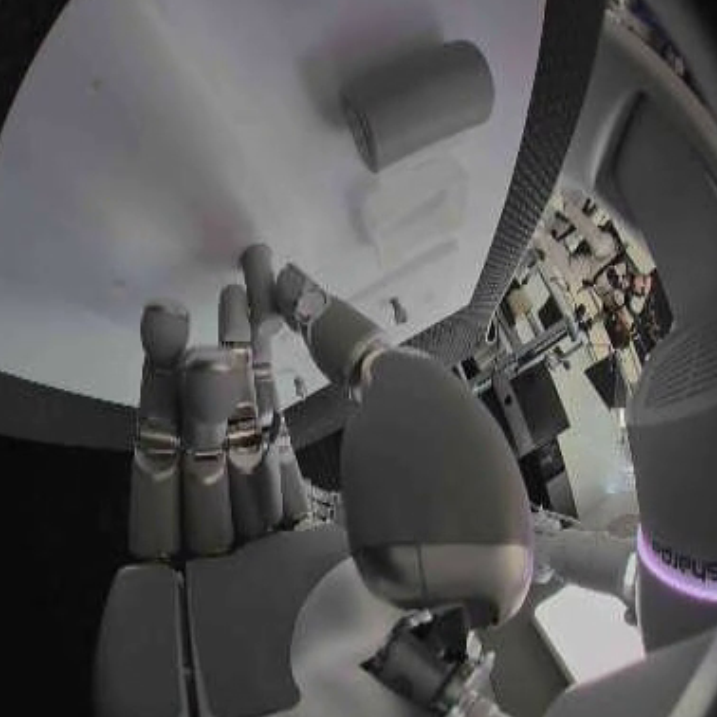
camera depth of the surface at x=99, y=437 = 0.203 m
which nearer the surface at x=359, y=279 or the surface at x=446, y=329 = the surface at x=359, y=279
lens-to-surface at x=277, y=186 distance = 0.115 m
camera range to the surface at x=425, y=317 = 0.343 m
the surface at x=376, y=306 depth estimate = 0.249 m
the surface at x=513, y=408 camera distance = 1.188 m
